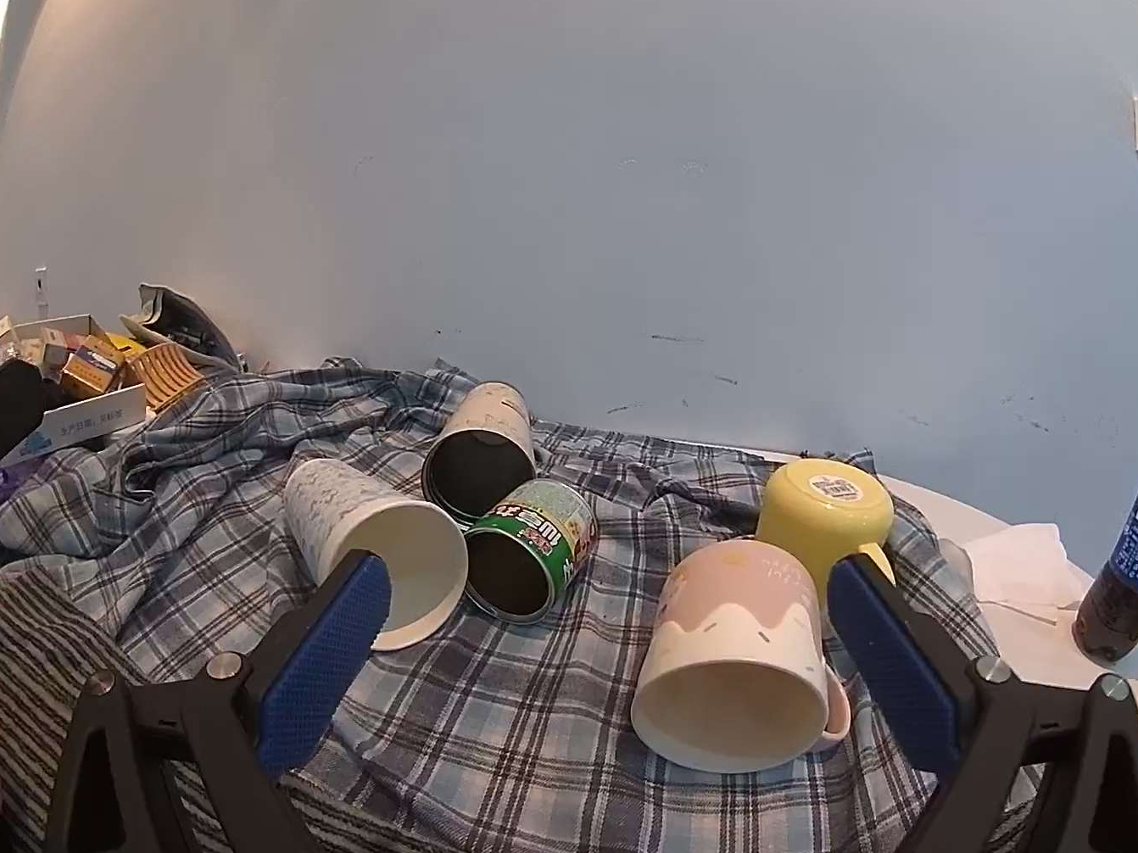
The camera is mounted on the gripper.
Point to a plaid cloth, then give the depth in cm.
=> (x=522, y=695), 23 centimetres
Guess how far the yellow mug is from the lens. Round it.
=> 26 centimetres
Is there a green can in view? Reply YES or NO.
=> YES
